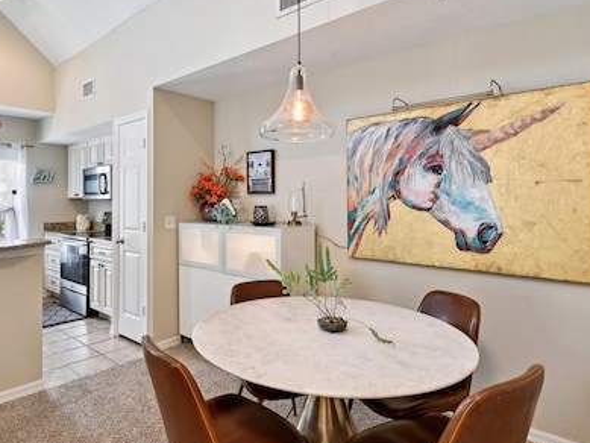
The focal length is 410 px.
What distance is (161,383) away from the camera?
4.39ft

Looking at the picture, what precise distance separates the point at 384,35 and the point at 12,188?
5.24 metres

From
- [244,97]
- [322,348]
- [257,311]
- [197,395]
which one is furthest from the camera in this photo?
[244,97]

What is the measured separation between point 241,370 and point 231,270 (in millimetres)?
2120

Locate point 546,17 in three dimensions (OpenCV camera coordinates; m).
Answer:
(1.40, -1.16, 2.47)

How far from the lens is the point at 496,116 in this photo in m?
2.59

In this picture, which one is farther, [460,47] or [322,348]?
[460,47]

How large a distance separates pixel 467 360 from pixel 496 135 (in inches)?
59.3

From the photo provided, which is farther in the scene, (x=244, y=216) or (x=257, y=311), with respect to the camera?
(x=244, y=216)

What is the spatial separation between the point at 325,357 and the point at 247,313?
0.64 metres

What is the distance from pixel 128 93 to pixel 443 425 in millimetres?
3775

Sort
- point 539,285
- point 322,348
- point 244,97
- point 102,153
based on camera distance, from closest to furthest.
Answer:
point 322,348 → point 539,285 → point 244,97 → point 102,153

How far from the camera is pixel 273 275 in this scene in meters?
3.37

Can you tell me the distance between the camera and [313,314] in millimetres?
2142

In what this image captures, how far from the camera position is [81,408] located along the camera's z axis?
8.44 ft

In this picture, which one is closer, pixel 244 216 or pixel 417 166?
pixel 417 166

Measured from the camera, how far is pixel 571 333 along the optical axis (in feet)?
8.13

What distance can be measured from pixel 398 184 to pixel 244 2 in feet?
5.54

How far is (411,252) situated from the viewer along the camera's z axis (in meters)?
2.94

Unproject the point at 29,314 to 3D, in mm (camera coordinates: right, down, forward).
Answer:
(-1915, 671, 2737)

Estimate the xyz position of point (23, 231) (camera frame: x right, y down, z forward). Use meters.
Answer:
(-3.79, 0.14, 5.25)

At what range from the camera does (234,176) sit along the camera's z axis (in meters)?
3.99

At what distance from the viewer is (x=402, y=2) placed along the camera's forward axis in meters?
2.25
